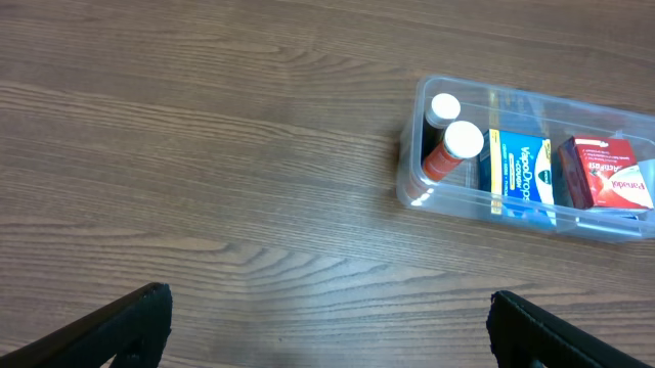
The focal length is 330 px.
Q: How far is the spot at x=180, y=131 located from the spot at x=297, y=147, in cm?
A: 14.8
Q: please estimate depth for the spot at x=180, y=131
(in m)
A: 0.416
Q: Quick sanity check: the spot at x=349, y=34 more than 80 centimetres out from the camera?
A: Nope.
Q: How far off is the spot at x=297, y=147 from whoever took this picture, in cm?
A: 42.4
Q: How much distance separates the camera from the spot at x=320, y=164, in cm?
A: 42.0
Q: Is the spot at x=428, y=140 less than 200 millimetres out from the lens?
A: Nope.
